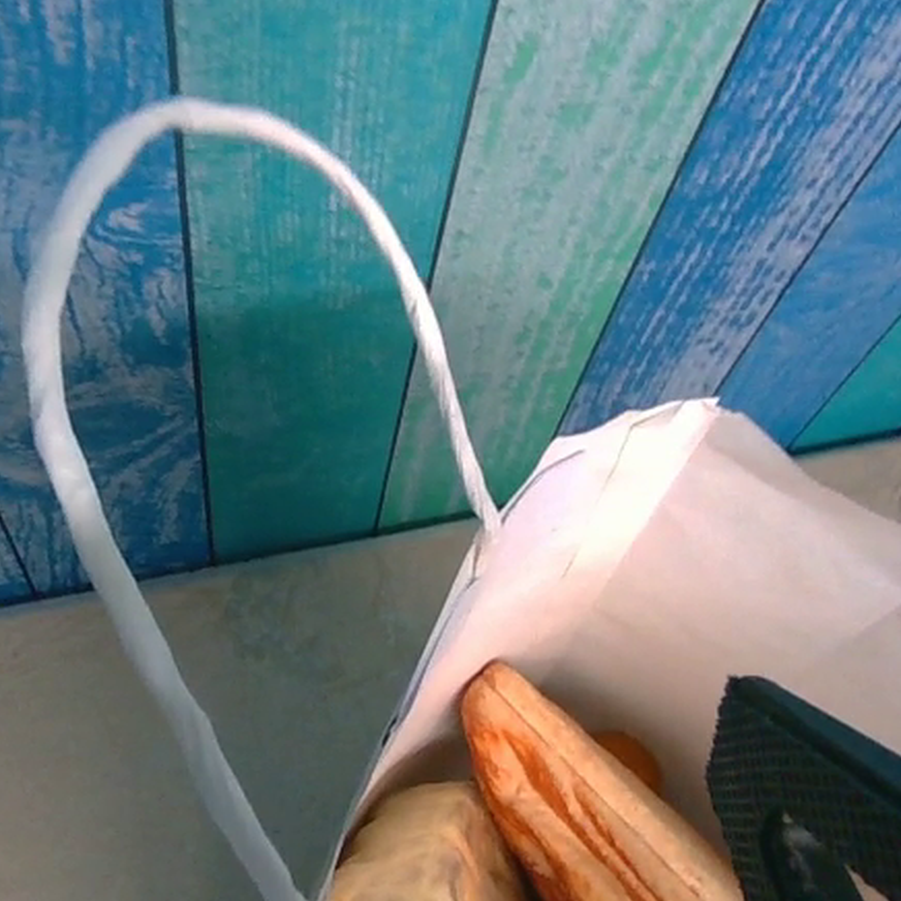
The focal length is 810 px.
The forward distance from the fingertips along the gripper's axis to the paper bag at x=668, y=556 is 0.112 m.
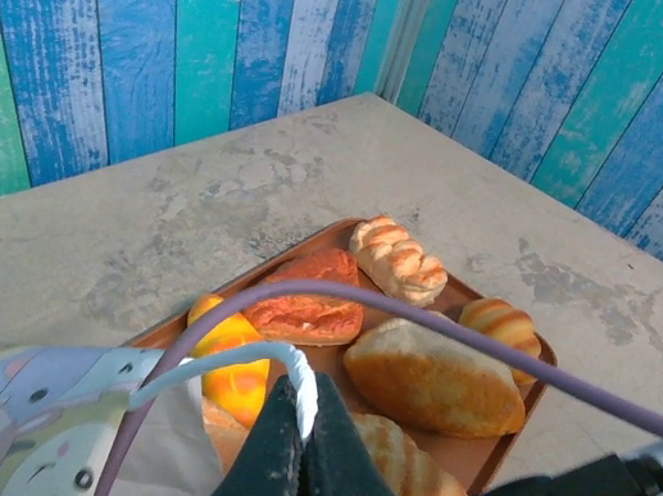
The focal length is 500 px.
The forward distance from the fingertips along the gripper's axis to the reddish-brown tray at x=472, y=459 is 0.199 m.
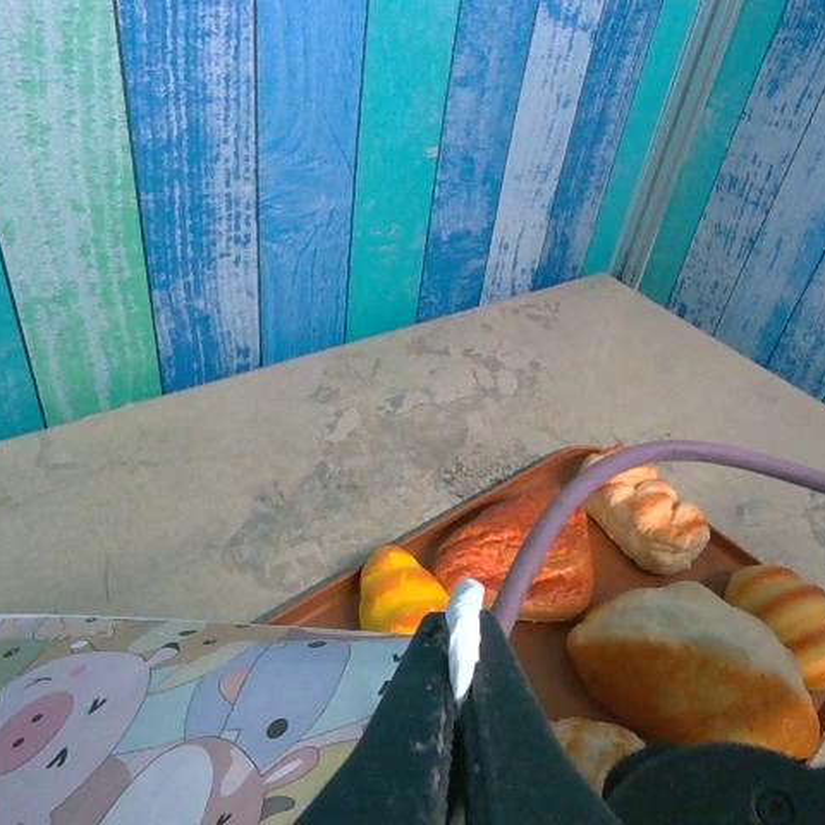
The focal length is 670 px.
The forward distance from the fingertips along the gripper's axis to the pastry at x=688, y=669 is 0.202 m.
